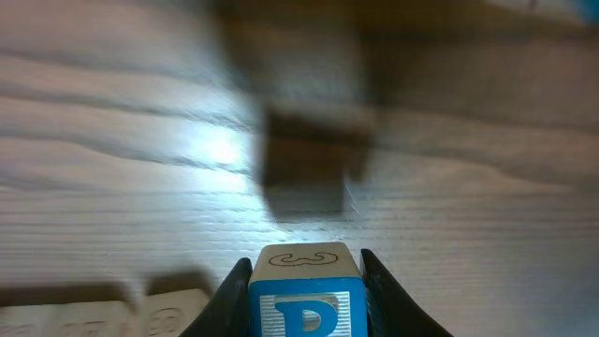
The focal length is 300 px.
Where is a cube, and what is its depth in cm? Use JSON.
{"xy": [306, 285], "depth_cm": 7.1}
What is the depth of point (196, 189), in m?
0.105
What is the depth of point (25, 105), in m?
0.085
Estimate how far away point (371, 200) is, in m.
0.110
